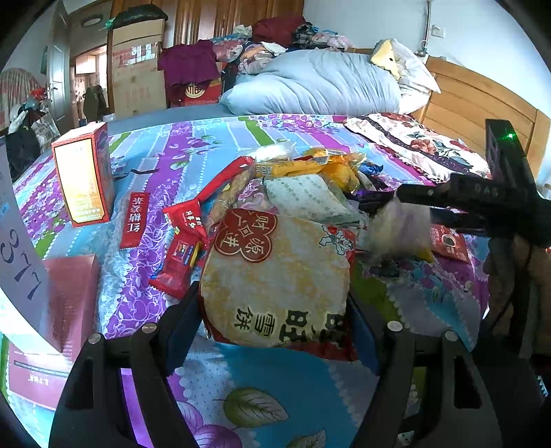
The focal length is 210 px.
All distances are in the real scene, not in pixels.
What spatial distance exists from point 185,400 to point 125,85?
5.870 feet

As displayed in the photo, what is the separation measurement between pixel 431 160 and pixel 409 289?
1.790ft

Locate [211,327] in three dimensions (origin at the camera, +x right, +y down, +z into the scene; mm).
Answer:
(-31, 48, 93)

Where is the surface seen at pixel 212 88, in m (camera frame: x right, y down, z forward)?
(-0.477, -1.085, 1.310)

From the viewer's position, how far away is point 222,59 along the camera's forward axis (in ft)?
3.886

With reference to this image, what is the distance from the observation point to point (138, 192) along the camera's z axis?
0.297m

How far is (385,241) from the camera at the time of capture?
203mm

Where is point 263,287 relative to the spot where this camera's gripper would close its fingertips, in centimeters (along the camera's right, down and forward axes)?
(-0.5, -0.7, -3.3)

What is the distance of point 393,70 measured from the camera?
0.701 m

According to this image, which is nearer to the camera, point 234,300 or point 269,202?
point 234,300

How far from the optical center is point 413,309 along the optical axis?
178 millimetres

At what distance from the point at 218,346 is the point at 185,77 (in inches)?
63.80

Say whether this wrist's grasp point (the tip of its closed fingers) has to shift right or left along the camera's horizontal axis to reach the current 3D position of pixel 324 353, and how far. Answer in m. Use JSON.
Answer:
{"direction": "right", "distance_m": 0.025}

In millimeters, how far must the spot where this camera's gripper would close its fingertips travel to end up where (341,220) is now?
123

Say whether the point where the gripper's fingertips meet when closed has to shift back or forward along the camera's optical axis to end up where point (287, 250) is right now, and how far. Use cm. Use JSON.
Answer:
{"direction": "back", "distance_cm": 2.3}

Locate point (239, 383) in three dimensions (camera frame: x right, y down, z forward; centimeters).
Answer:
(-2.6, 11.4, 12.5)

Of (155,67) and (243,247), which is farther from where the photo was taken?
(155,67)

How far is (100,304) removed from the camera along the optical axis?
14.4 cm

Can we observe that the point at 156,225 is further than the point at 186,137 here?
No

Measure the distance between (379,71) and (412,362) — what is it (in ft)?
3.708

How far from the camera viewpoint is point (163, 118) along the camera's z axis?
0.742 metres

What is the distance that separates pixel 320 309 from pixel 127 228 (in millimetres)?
254

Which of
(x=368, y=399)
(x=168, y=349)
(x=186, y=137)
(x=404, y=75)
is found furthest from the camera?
(x=404, y=75)

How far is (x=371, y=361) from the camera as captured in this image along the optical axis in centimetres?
6.4

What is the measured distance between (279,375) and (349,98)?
3.212ft

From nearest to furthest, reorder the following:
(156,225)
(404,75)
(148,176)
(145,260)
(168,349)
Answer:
(168,349) → (145,260) → (156,225) → (148,176) → (404,75)

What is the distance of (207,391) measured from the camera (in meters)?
0.115
